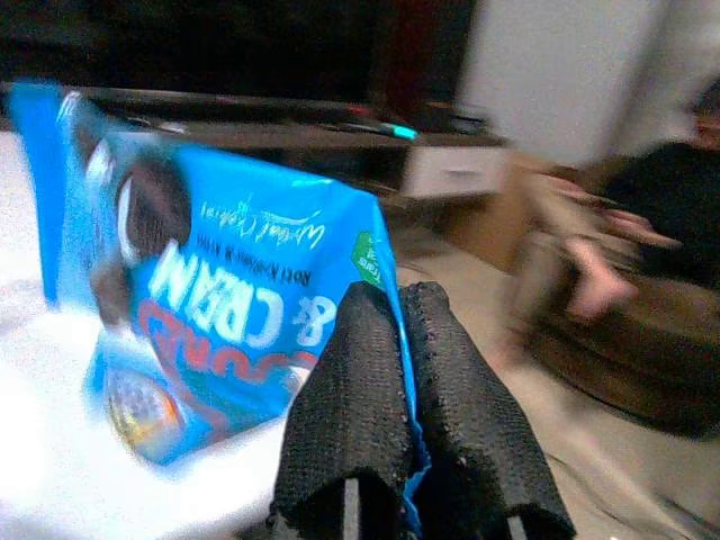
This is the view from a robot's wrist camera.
Question: How far away from the viewer does the wrapper seen at (213, 282) sit (centimetres)? Roughly is fine.
Answer: about 13 cm

Question: distance from camera to the spot at pixel (276, 324) (centimetres)? Roughly is fine.
Answer: about 13 cm

Question: How far back from the lens is the spot at pixel (165, 212) (centimetres)? Roughly is fine.
Answer: about 14 cm

Question: Please compare the spot at pixel (241, 340) and the spot at pixel (444, 338) and say which is nearer to the camera.
Answer: the spot at pixel (444, 338)

Question: I'm trying to figure out if the spot at pixel (232, 399) or the spot at pixel (698, 503) is closer to the camera. Which?
Answer: the spot at pixel (232, 399)

Question: Depth estimate for the spot at pixel (45, 255), please. (Unit: centimetres) Roughly is fine.
Answer: about 20 cm

